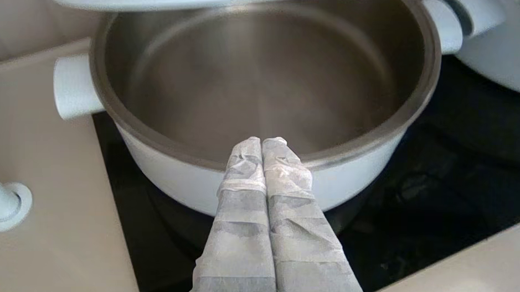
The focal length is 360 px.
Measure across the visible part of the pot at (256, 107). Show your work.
Real size ≈ 26.1 cm
Edge pixels: (115, 122), (433, 89)
Size in pixels = √((433 - 115)² + (122 - 89)²) = 320 px
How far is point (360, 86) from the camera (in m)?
0.41
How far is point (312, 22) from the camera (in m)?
0.47
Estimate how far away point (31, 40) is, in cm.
49.5
